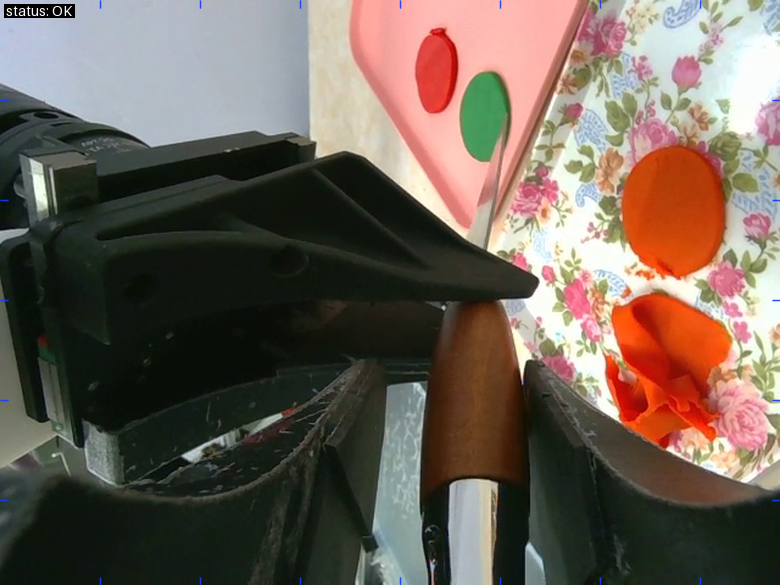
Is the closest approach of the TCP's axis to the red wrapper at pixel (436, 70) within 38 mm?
No

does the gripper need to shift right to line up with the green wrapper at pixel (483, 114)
Yes

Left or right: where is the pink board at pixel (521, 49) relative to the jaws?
right

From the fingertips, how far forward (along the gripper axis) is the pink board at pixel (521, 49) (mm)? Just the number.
263

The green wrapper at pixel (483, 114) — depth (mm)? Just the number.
387

